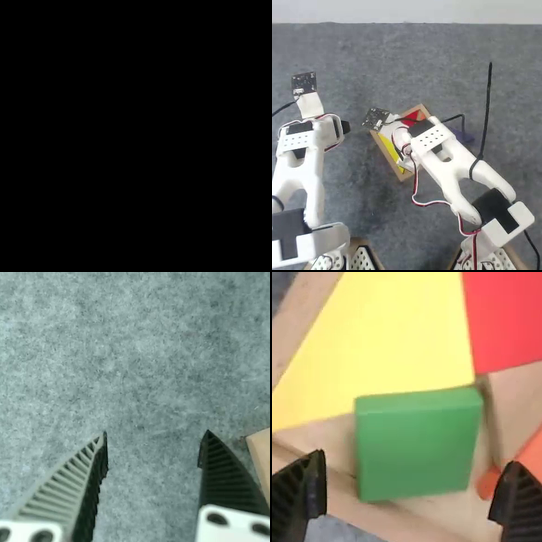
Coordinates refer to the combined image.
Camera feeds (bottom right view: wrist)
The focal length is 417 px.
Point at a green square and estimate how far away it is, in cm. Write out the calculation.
Pixel: (419, 440)
Opposite edges: (356, 450), (477, 438)
Size in the image = √((477 - 356)² + (450 - 438)²) = 122 px
True size ≈ 3.6 cm
Distance from the camera = focal length · true size / size in the image = 417 · 3.6 / 122 = 12.3 cm
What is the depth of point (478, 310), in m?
0.114
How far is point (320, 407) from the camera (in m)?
0.122
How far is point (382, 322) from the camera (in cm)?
11.4
